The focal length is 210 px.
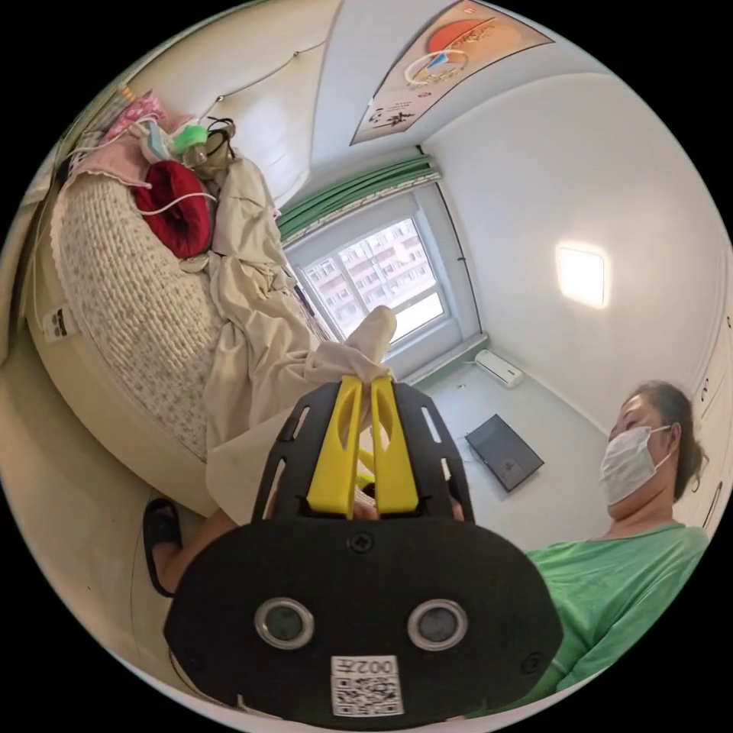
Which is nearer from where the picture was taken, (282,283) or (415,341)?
(282,283)

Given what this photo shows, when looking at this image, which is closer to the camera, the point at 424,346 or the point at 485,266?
the point at 485,266

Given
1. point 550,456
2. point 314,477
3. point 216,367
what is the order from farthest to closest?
point 550,456
point 216,367
point 314,477

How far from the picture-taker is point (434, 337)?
3.545 meters

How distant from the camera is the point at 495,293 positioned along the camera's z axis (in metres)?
2.770

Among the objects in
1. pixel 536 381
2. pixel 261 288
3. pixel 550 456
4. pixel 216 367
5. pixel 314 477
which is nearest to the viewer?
pixel 314 477

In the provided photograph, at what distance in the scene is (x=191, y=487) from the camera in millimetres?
389

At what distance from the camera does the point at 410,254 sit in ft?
9.520

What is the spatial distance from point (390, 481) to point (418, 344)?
360.0 cm

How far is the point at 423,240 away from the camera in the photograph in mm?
2835

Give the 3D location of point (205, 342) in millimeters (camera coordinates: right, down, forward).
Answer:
(-271, -53, 290)

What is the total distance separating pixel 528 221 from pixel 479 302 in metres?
1.780

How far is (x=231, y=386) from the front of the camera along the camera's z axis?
1.085 feet

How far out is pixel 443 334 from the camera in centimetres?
357.0

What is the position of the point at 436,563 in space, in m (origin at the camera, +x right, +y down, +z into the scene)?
(0.017, 0.047, 0.040)

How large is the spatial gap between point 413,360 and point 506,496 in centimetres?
252.0

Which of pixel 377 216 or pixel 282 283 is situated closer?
pixel 282 283

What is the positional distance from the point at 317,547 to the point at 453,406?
359.3 cm

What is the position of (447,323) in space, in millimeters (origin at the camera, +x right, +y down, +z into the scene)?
(1311, -873, 3482)

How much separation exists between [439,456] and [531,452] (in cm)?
310.7

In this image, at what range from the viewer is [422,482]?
6.6cm

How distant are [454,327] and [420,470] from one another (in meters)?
3.882

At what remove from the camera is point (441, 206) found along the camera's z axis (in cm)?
244.7
